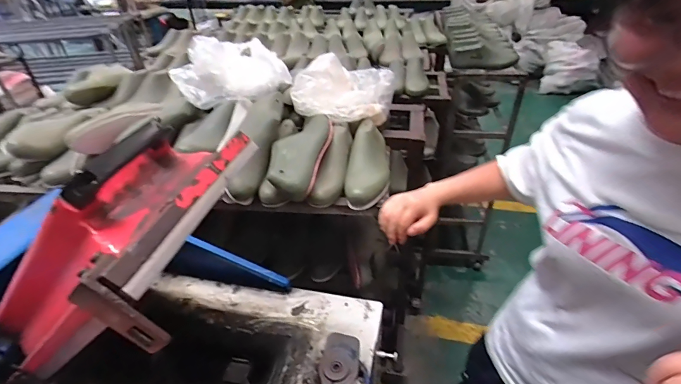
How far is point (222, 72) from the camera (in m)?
0.81
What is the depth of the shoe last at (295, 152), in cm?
79.7
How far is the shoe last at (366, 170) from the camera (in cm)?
82.4
